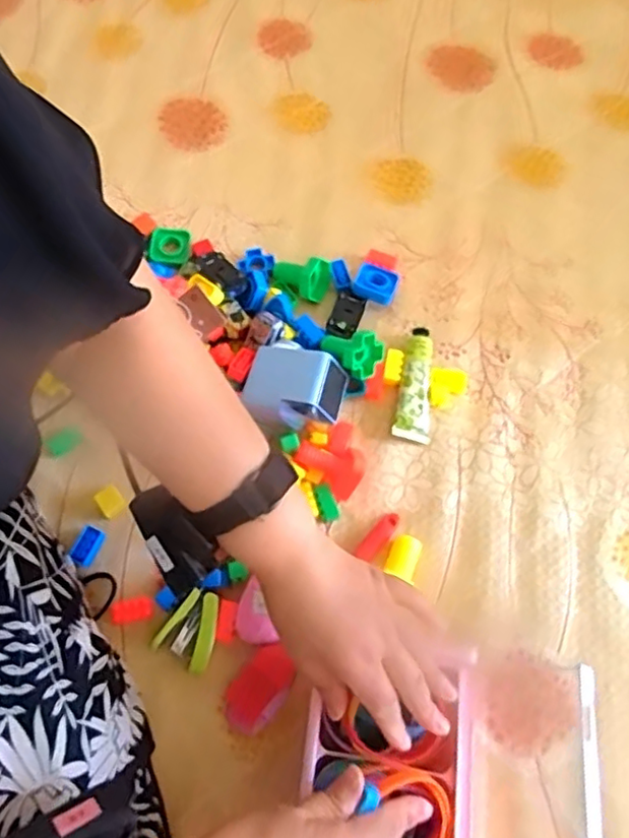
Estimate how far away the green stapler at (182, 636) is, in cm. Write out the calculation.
Endpoints: (216, 594), (176, 658)
Real size ≈ 6.3 cm
Size in pixels = √((216 - 176)² + (658 - 594)²) = 75 px
Focal length ≈ 630 px
Depth = focal length × real size / size in pixels = 630 × 6.3 / 75 = 52.9 cm
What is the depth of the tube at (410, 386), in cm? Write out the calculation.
Endpoints: (427, 329), (409, 442)
Real size ≈ 11.0 cm
Size in pixels = √((427 - 409)² + (442 - 329)²) = 114 px
Depth = focal length × real size / size in pixels = 630 × 11.0 / 114 = 60.8 cm
